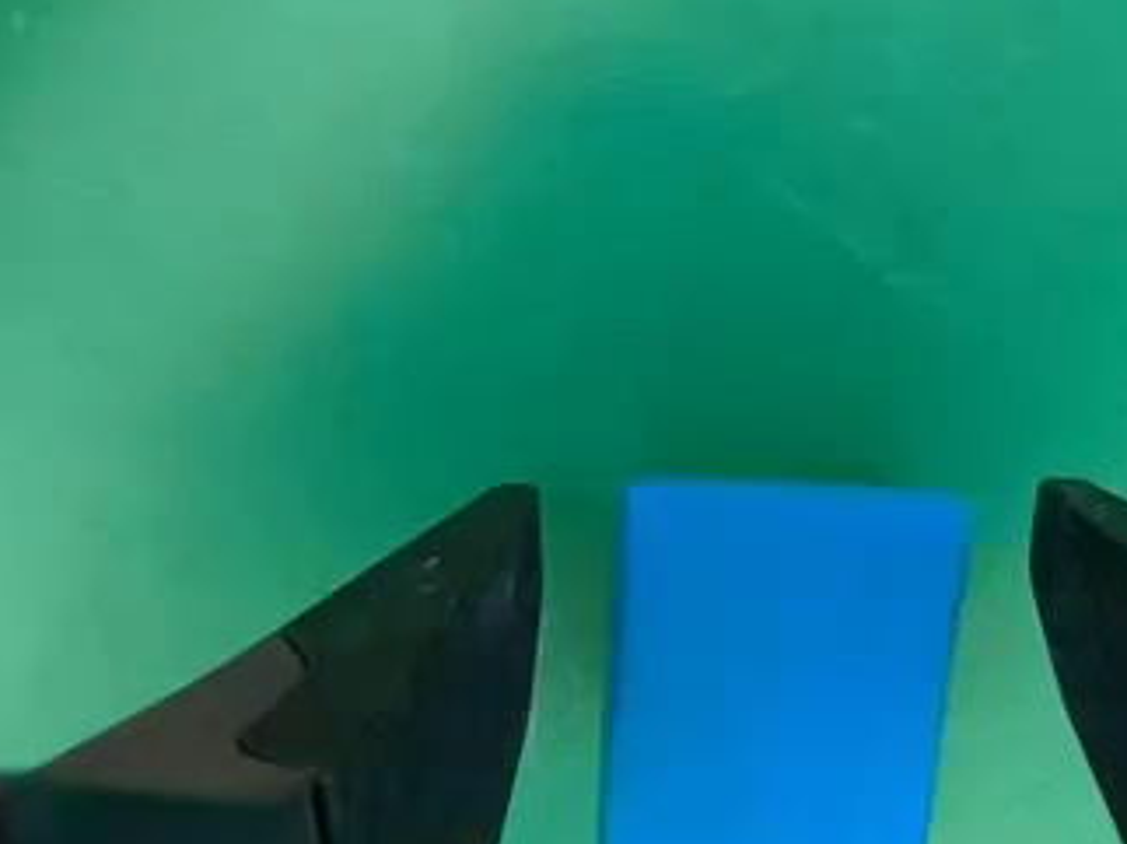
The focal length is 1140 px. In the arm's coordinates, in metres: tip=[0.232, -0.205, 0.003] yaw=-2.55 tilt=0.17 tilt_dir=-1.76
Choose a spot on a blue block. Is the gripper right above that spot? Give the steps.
Blue block: pixel (782, 691)
Where the gripper would land: (782, 541)
Offset right in the image ≈ -0.004 m
Offset up in the image ≈ -0.006 m
Image right, in the arm's axes = (cos(yaw), sin(yaw)) = (cos(-2.55), sin(-2.55)) = (-0.830, -0.558)
Image up, in the arm's axes = (-sin(yaw), cos(yaw)) = (0.558, -0.830)
Move = offset right × image right + offset up × image up = -0.004 × (-0.830, -0.558) + (-0.006) × (0.558, -0.830) = (0.000, 0.007) m
New position = tip + move = (0.232, -0.205) + (0.000, 0.007) = (0.232, -0.198) m
Distance to move = √(0.000² + 0.007²) = 0.007 m
Lined up (within 0.02 m)? 0.007 < 0.02, so yes
